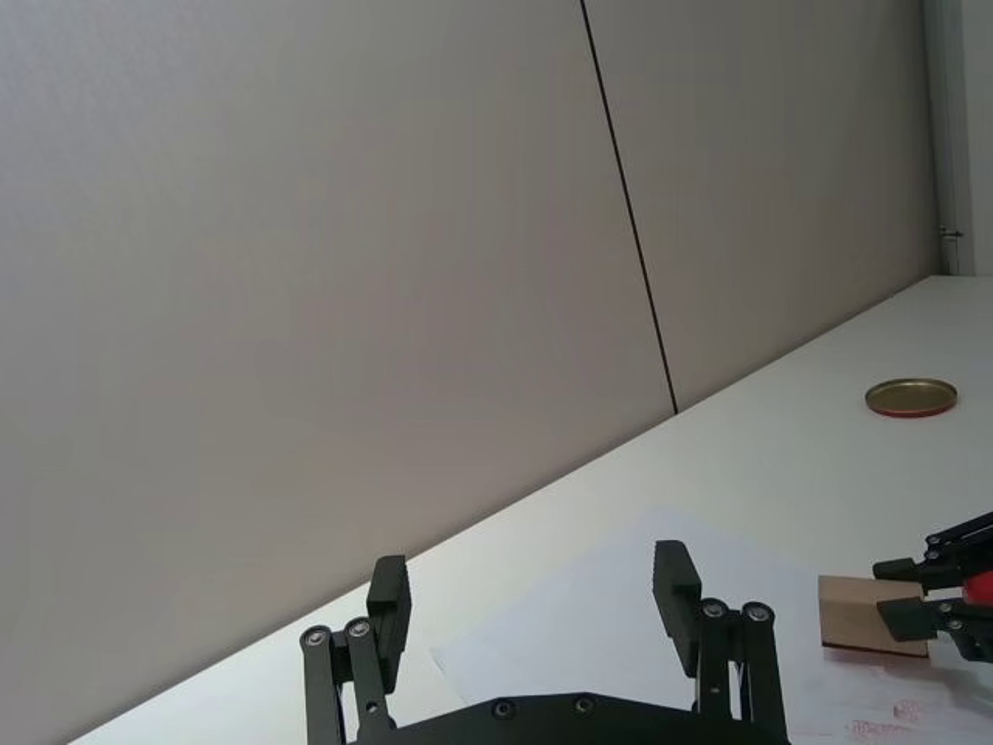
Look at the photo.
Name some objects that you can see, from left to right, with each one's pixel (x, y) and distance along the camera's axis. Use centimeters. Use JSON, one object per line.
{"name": "white paper sheet", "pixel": [595, 624], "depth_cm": 37.1}
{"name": "gold jar lid", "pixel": [896, 398], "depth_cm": 52.5}

